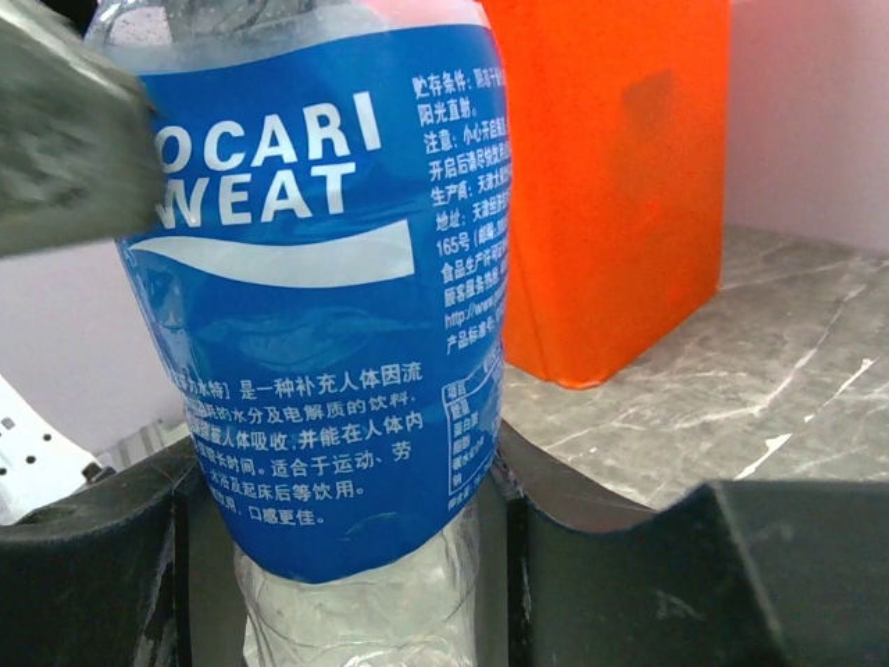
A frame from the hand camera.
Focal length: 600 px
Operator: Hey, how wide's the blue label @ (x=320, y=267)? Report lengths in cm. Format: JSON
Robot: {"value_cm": 4.9}
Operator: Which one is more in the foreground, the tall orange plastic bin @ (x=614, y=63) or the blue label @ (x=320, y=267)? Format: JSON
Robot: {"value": "blue label"}
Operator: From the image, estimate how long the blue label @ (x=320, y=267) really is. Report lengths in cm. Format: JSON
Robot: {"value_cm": 7.2}
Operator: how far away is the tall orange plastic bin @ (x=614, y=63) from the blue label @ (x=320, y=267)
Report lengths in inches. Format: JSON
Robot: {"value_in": 17.9}
